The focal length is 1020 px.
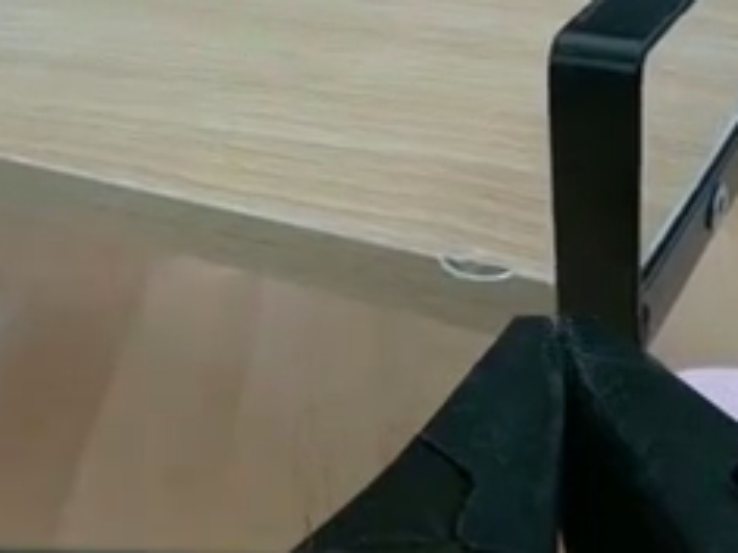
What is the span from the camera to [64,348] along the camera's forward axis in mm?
390

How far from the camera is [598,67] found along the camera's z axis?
0.130 metres

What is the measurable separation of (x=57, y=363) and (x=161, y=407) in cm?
5.3

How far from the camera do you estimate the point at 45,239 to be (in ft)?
1.516

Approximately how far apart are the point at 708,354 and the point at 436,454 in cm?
28.4

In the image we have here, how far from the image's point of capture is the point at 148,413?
0.352 m

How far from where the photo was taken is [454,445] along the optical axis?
2.96 inches

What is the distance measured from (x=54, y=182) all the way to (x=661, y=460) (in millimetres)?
146

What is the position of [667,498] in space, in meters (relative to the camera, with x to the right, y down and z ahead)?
(0.020, 0.015, 0.066)

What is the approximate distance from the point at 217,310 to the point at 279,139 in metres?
0.219

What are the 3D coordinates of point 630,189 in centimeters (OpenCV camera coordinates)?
(3.6, -1.2, 13.6)

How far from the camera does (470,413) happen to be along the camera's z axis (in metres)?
0.081

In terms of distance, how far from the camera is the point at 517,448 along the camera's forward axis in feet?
0.245

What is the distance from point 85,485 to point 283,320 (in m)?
0.095

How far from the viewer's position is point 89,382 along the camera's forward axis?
0.370 m

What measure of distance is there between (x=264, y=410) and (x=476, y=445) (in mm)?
274

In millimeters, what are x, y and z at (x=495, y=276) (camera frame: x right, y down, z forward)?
(19, 0, 147)

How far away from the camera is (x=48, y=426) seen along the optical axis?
1.159 ft
